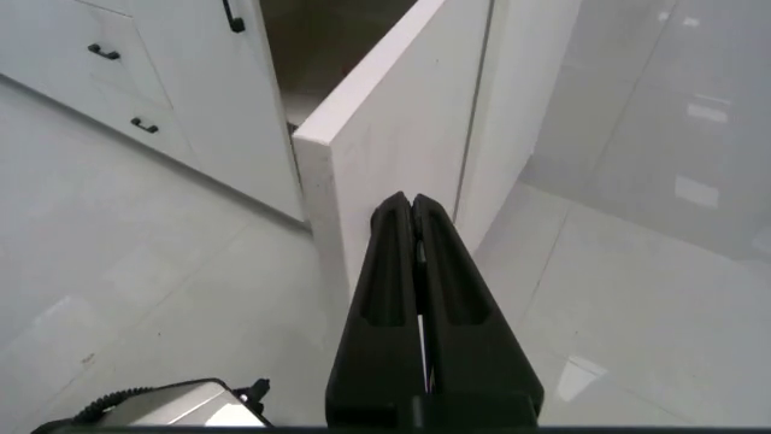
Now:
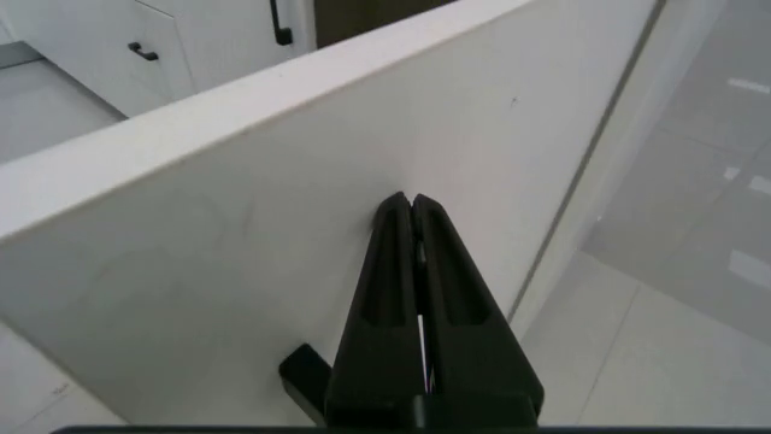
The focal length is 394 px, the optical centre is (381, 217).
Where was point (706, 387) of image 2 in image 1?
[623, 273]
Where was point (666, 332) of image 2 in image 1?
[593, 237]
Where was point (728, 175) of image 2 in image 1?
[623, 99]
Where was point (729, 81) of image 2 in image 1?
[611, 21]
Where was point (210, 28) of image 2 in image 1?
[168, 24]
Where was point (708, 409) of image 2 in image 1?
[624, 288]
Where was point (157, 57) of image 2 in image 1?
[118, 55]
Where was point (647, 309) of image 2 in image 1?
[577, 221]
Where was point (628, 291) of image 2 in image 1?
[561, 209]
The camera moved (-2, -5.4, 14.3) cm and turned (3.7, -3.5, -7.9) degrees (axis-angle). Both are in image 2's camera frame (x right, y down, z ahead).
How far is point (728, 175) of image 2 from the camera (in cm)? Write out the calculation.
Match in image 1: (623, 99)
Lens distortion: small
With the camera's turn undone = (623, 99) rotated by (-3.7, 3.5, 7.9) degrees = (666, 159)
Parallax in x = 666 - 728 = -62 px
Pixels from centre = 666 - 381 = 285 px
Depth = (focal length * move right - pixels from centre * move ahead) / parallax = (394 * (-2) - 285 * 14.3) / (-62) = (-788 - 4075.5) / (-62) = -4863.5 / (-62) = 78.4 cm
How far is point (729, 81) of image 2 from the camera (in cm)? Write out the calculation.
Match in image 1: (611, 21)
Lens distortion: small
With the camera's turn undone = (611, 21) rotated by (-3.7, 3.5, 7.9) degrees = (661, 80)
Parallax in x = 661 - 729 = -68 px
Pixels from centre = 661 - 381 = 280 px
Depth = (focal length * move right - pixels from centre * move ahead) / parallax = (394 * (-2) - 280 * 14.3) / (-68) = (-788 - 4004) / (-68) = -4792 / (-68) = 70.5 cm
